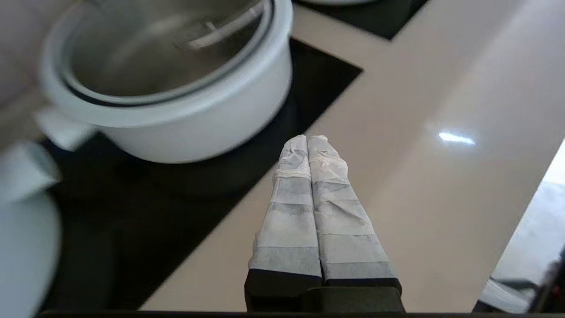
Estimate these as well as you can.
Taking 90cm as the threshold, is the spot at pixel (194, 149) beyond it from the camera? no
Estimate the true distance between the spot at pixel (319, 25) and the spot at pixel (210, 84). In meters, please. 0.322m
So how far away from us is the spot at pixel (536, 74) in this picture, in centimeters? 44.3cm
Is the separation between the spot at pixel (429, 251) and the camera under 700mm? yes
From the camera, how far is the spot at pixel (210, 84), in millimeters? 320mm
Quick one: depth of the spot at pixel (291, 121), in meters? 0.437m
